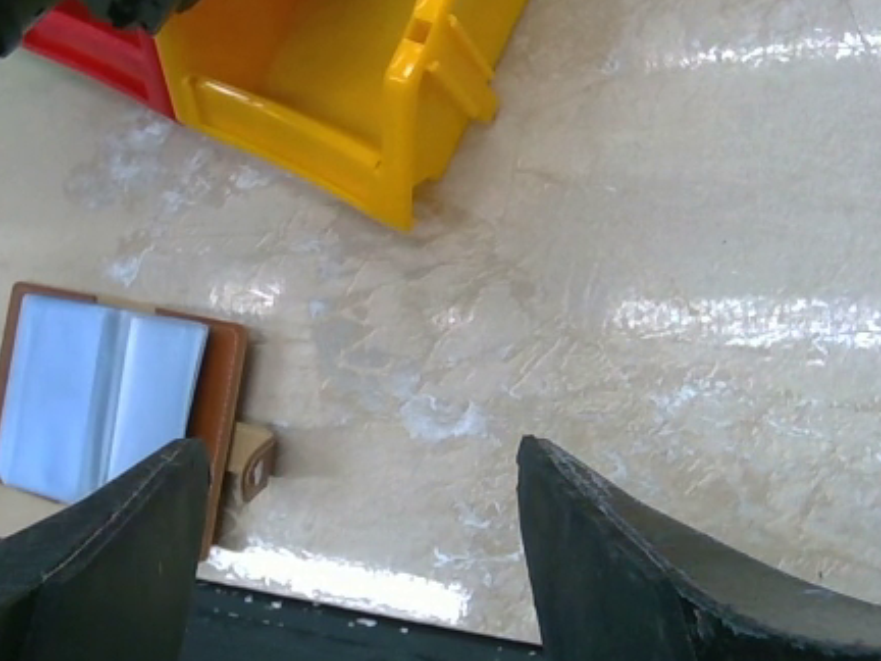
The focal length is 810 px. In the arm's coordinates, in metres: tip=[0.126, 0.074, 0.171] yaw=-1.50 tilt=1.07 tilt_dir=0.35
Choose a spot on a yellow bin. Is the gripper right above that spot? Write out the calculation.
Yellow bin: at (337, 58)
Going straight down, the gripper lands at: (562, 460)
Error right in the image ≈ -0.088 m
Error up in the image ≈ 0.171 m
Image right, in the arm's axes = (cos(yaw), sin(yaw)) = (cos(-1.50), sin(-1.50)) = (0.071, -0.997)
Image up, in the arm's axes = (-sin(yaw), cos(yaw)) = (0.997, 0.071)
Move = error right × image right + error up × image up = -0.088 × (0.071, -0.997) + 0.171 × (0.997, 0.071) = (0.164, 0.100) m
Target = tip + move = (0.126, 0.074) + (0.164, 0.100) = (0.290, 0.174) m
Length of the move = √(0.164² + 0.100²) = 0.192 m
Lined up (within 0.02 m)? 0.192 ≥ 0.02, so no
